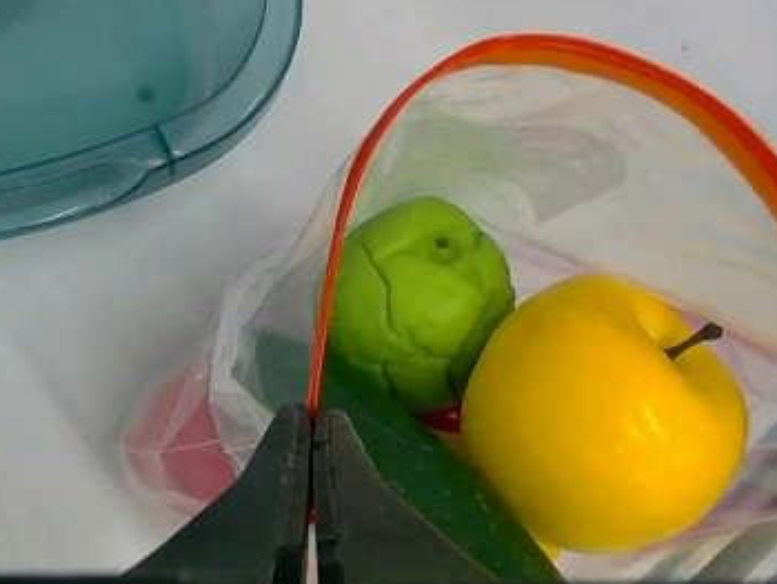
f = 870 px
distance from camera to the yellow fruit at column 609, row 442?
[A] 0.442 m
[B] 0.232 m
Answer: [B] 0.232 m
Give your best guess for how wide the yellow fruit at column 609, row 442 is.
[A] 0.313 m
[B] 0.075 m
[C] 0.153 m
Answer: [B] 0.075 m
